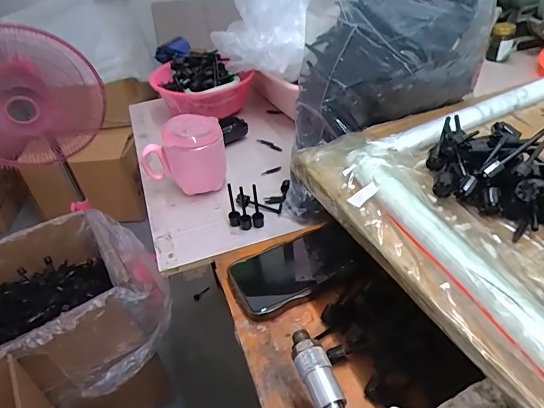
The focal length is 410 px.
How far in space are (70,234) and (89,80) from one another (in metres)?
0.379

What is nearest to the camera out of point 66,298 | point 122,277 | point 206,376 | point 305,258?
point 305,258

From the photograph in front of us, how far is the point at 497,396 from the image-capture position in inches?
11.01

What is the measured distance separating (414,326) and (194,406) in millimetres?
999

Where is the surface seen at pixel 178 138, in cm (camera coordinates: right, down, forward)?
(-11.9, -8.3, 51.3)

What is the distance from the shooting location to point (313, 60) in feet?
1.522

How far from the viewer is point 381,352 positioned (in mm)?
353

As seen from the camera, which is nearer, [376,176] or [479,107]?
[376,176]

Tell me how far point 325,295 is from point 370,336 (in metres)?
0.066

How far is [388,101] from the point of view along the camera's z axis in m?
0.415

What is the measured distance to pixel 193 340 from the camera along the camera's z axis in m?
1.213

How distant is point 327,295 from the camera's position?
421 millimetres

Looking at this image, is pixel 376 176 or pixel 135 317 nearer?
pixel 376 176

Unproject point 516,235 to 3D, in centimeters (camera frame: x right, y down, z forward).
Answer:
(16.7, 2.2, 27.7)

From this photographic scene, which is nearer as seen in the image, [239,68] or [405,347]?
[405,347]

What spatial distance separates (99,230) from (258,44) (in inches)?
25.93

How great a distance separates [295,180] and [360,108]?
12.0 centimetres

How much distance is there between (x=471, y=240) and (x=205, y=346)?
1077 millimetres

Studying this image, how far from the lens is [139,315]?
86.8 centimetres

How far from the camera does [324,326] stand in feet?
1.297

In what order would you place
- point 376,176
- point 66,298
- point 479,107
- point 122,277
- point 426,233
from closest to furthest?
1. point 426,233
2. point 376,176
3. point 479,107
4. point 122,277
5. point 66,298

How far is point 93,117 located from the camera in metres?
1.018

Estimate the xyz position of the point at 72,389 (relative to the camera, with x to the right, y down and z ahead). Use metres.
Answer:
(-0.398, 0.370, 0.810)
